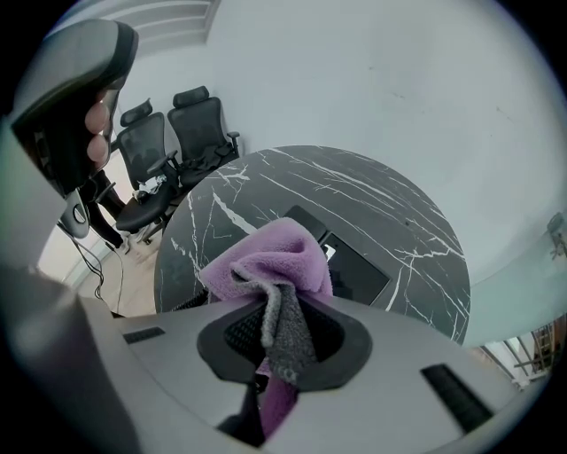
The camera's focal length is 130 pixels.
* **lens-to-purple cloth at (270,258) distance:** 9.9 cm
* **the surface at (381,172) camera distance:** 41.1 cm
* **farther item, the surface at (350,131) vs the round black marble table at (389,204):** the surface at (350,131)
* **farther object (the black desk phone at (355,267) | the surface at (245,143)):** the surface at (245,143)
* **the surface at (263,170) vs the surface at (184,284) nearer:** the surface at (184,284)
